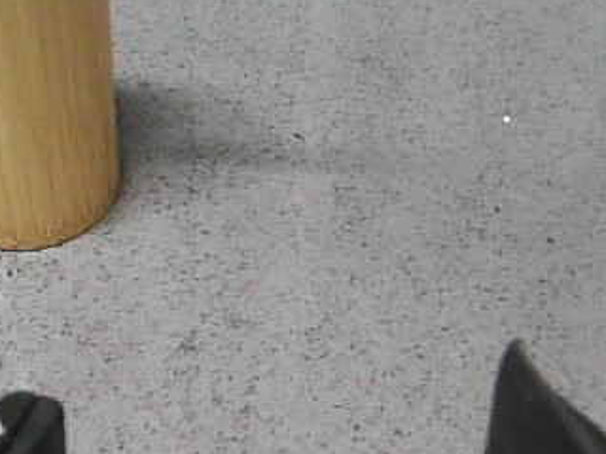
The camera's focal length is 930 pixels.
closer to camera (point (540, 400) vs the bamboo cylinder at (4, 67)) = point (540, 400)
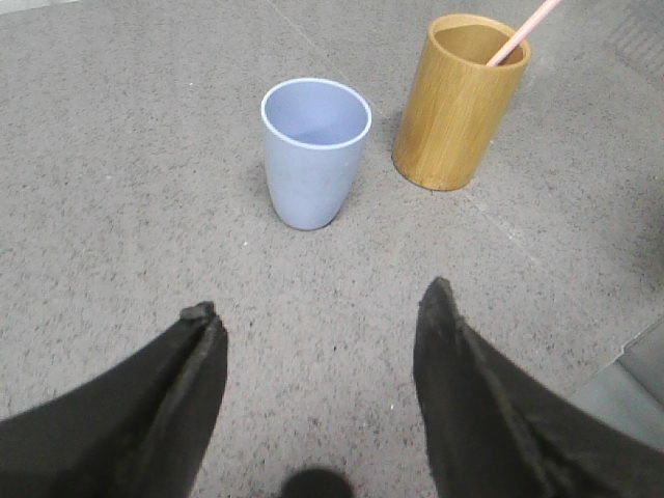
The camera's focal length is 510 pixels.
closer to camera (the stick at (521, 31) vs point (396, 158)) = stick at (521, 31)
